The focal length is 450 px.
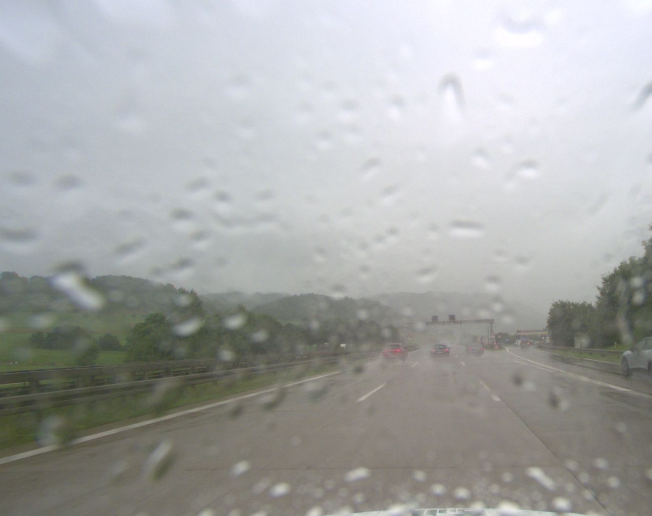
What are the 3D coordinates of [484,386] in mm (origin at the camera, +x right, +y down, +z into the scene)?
(5569, 4422, 14599)

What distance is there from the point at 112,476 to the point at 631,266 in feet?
154

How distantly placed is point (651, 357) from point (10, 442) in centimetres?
1687

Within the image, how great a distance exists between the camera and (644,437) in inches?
220

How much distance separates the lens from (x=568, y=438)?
6095 millimetres

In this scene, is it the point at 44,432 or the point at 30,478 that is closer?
the point at 30,478

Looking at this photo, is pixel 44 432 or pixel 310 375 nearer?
pixel 44 432

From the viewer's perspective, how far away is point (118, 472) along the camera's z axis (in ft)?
20.4

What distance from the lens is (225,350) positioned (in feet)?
272

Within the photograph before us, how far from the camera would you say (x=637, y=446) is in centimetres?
522

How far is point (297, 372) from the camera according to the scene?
76.3 ft

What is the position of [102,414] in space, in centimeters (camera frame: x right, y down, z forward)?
(-471, 348, 1089)

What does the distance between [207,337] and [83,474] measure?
81.3 m

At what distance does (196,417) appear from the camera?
11658mm

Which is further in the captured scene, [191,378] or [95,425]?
[191,378]

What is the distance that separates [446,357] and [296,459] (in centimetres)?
3185

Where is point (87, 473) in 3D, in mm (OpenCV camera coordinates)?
(-2934, 2749, 6246)

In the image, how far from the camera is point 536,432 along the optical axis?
6.65 meters

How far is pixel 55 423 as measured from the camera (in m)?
9.78

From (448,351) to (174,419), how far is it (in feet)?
95.2

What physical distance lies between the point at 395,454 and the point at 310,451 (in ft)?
4.79

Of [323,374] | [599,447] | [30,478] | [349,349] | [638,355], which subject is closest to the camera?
[599,447]

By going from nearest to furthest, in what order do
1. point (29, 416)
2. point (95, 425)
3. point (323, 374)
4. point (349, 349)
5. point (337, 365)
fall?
point (29, 416) → point (95, 425) → point (323, 374) → point (337, 365) → point (349, 349)
